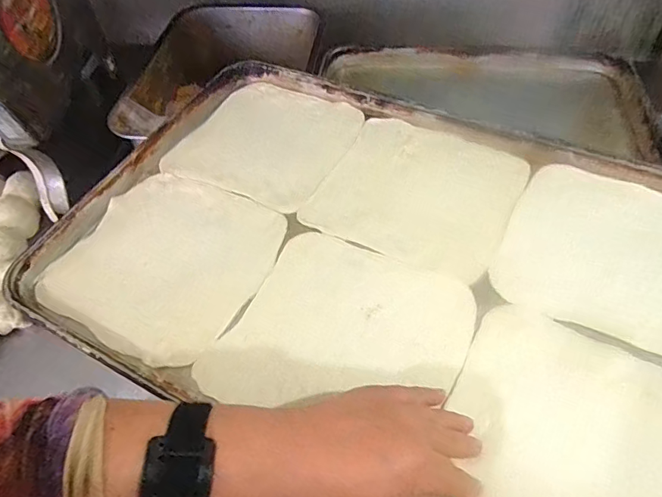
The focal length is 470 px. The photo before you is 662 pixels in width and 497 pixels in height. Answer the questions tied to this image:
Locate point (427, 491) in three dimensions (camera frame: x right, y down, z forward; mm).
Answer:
(55, 137, 270)

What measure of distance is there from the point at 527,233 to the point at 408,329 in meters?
0.157

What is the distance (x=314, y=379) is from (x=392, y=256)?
0.460 ft

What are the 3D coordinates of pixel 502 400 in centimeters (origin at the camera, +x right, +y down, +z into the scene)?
(13.0, 11.5, 36.3)

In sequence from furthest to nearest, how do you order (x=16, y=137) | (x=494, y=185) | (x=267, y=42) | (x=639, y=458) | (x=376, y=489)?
(x=267, y=42)
(x=16, y=137)
(x=494, y=185)
(x=639, y=458)
(x=376, y=489)

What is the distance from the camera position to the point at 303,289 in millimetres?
428

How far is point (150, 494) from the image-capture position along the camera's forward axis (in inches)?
9.59

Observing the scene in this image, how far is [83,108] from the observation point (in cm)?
69.2

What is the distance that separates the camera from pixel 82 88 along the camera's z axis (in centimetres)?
68.1

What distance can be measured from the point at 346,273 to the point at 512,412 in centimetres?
17.4

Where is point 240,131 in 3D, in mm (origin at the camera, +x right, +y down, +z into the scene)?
(-108, -139, 566)

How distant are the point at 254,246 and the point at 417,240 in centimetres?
15.8

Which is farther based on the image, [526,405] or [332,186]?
[332,186]

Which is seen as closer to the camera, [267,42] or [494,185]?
[494,185]

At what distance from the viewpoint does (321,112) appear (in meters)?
0.584

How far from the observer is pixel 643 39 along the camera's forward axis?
3.019 ft

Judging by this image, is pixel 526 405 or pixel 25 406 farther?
pixel 526 405

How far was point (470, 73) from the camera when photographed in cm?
66.7

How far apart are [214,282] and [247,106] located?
0.859 feet

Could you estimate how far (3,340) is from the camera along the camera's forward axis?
601 millimetres

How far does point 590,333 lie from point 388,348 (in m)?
0.166

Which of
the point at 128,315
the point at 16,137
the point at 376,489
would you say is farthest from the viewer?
the point at 16,137

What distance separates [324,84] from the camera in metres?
0.586
